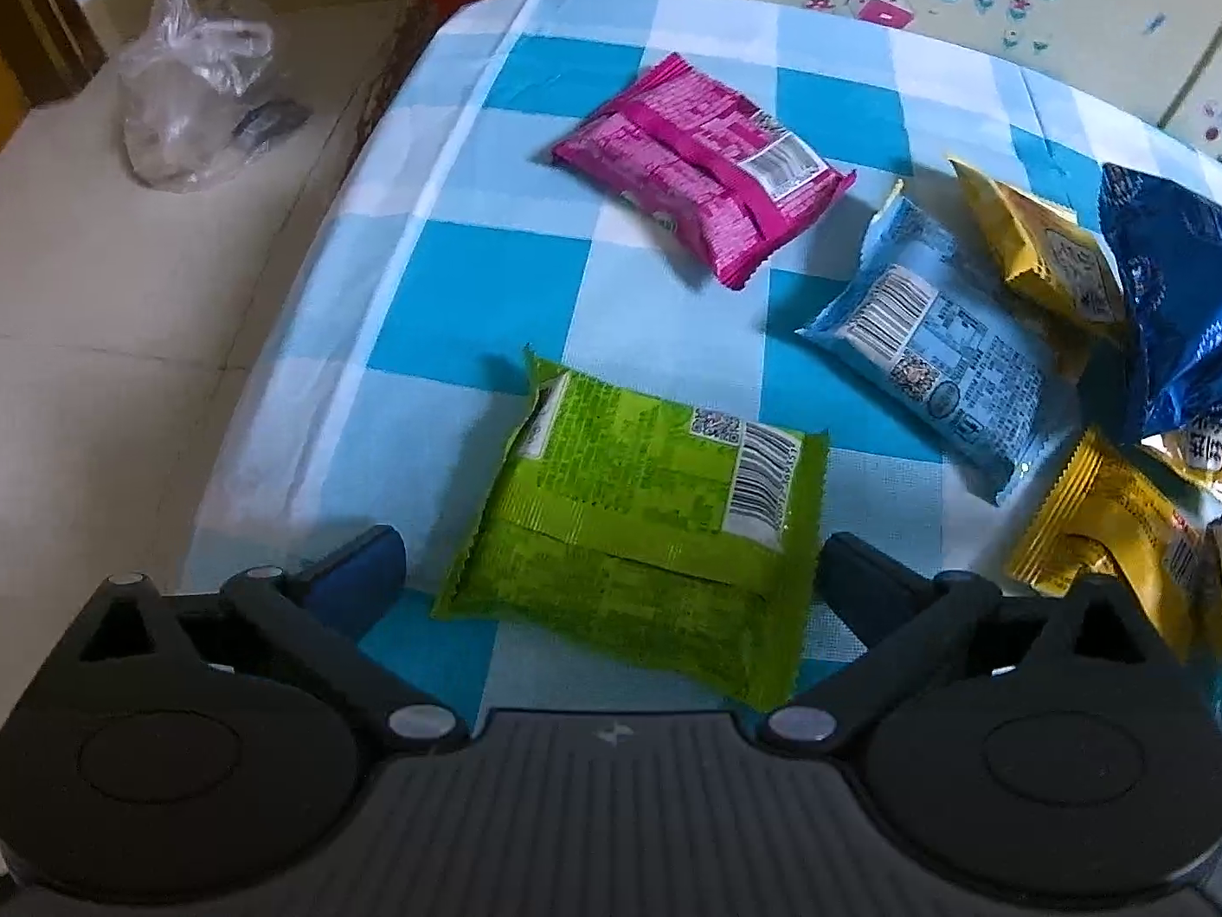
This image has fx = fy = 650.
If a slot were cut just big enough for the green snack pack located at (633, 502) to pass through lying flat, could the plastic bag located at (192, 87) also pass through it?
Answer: No
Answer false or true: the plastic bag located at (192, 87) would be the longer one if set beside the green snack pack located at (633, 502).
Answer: True
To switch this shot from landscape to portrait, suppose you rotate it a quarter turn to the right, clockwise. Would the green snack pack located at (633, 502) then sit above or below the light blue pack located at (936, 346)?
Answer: Above
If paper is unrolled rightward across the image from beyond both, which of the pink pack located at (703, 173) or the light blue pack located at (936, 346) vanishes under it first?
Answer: The pink pack
